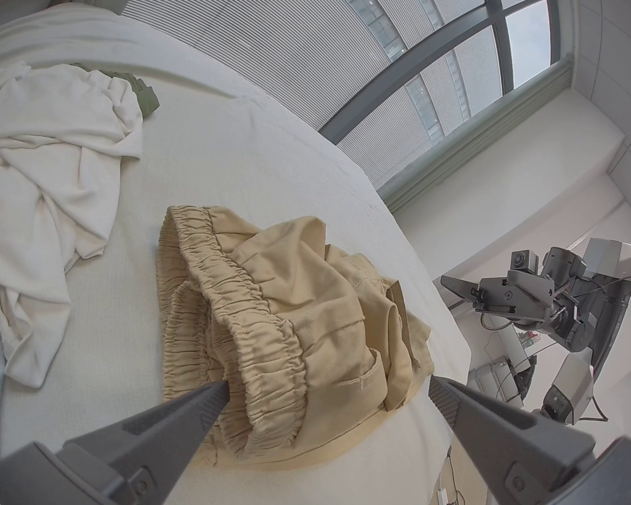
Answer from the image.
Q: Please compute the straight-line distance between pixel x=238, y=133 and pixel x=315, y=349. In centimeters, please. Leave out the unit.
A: 42.4
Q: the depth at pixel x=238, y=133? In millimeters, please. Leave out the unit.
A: 378
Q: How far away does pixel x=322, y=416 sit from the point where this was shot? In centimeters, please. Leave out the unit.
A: 9.1
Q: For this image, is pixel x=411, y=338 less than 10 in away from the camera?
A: no
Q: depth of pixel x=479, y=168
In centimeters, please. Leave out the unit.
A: 162.1
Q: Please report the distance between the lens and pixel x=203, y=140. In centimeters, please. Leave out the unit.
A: 28.0
